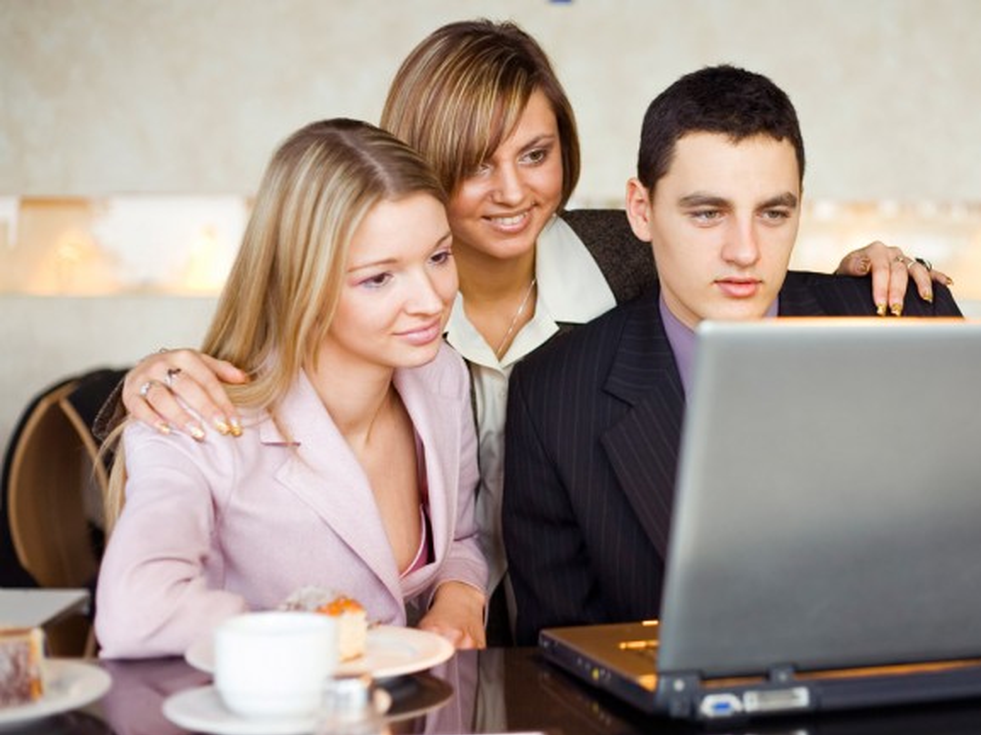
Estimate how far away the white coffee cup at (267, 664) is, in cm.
188.5
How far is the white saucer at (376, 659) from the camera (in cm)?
205.1
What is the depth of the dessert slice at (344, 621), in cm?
204.7
